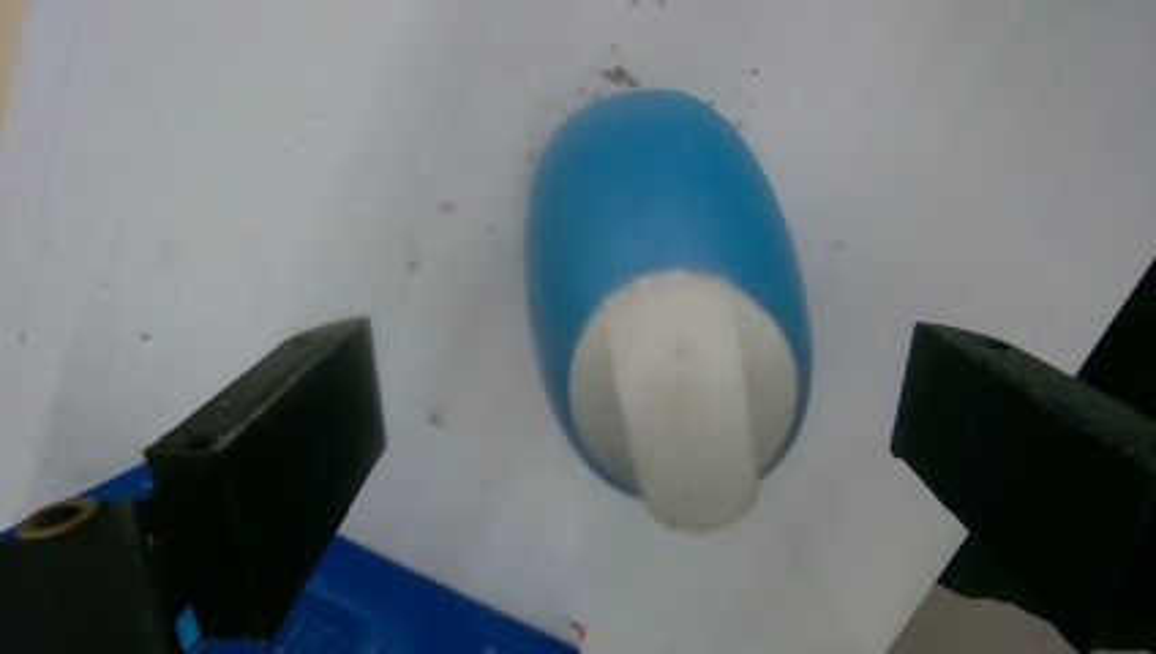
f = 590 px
(1) Looking at the gripper camera image, is the white cap at (685,371) wider than 10 millimeters?
Solution: Yes
(2) Relative to the white cap at (685,371), how far left/right, up/down and forward/back is the blue bottle at (672,333), using the camera's directions? (Unit: millimetres)
Solution: Left: 1 millimeter, then up: 5 millimeters, then forward: 2 millimeters
